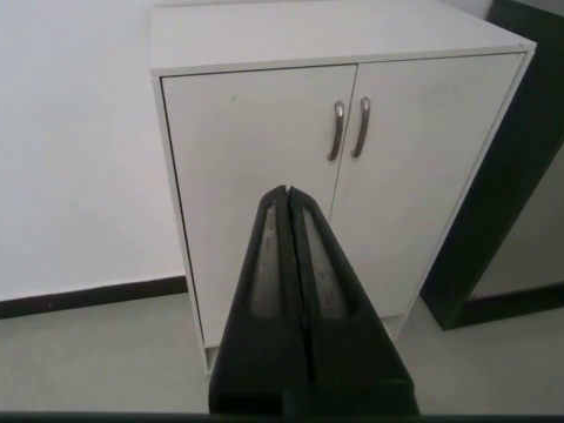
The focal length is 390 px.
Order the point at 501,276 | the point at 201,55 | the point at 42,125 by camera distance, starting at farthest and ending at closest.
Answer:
1. the point at 501,276
2. the point at 42,125
3. the point at 201,55

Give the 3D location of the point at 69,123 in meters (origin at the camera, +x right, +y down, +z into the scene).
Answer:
(-0.465, -0.192, 0.809)

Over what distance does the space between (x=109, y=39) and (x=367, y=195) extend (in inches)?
22.87

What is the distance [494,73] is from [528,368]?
0.96m

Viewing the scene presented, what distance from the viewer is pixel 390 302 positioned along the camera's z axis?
1024 mm

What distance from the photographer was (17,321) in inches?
44.34

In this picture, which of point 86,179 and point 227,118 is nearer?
point 227,118

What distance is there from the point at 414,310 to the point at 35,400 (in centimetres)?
115.1

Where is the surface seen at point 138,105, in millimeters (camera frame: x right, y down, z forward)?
(-316, -234, 822)

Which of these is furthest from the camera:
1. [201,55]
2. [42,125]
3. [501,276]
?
[501,276]

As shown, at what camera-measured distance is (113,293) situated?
1.17 m

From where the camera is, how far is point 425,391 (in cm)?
109.6

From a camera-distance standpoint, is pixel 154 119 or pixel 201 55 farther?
pixel 154 119

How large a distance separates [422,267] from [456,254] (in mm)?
244

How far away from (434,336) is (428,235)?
1.657 ft

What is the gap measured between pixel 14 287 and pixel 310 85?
41.86 inches

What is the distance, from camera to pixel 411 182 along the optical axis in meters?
0.75

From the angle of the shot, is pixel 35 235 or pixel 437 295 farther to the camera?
pixel 437 295

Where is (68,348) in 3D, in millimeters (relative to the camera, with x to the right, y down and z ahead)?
(-633, 407, 1086)

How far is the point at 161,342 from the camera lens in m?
1.12

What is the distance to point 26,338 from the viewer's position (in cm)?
109.2

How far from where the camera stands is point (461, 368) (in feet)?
3.79

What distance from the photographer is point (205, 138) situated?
1.780ft
